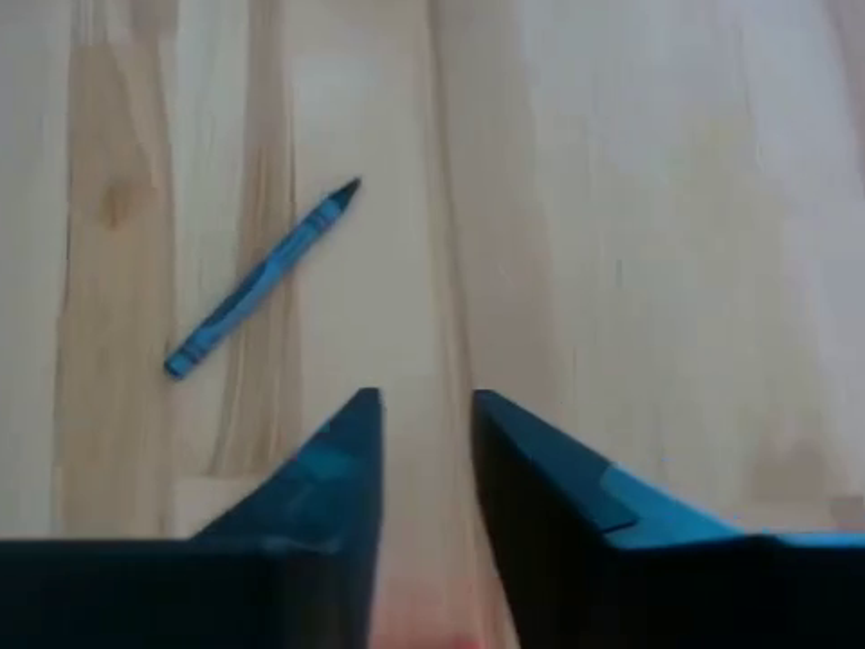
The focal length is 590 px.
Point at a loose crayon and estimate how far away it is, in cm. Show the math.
Location: (262, 280)
Endpoints: (170, 376), (360, 178)
Size in pixels = √((360 - 170)² + (376 - 178)²) = 274 px
True size ≈ 8.9 cm
Depth = focal length × true size / size in pixels = 590 × 8.9 / 274 = 19.2 cm
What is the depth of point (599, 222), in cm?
19.0
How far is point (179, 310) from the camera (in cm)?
19.3
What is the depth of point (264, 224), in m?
0.196
